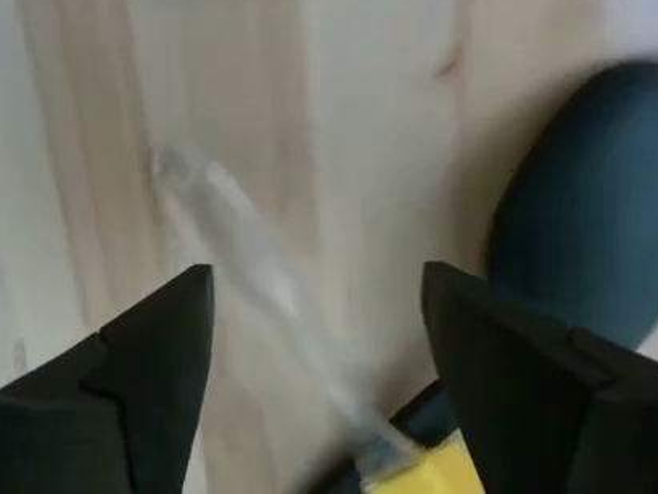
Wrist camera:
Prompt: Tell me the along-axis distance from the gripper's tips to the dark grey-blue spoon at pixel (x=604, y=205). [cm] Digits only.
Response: 3.2

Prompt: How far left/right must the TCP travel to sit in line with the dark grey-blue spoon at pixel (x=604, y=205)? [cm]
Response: 7.5 right

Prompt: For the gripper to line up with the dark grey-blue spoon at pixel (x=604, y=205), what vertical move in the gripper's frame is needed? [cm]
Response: 0.6 up

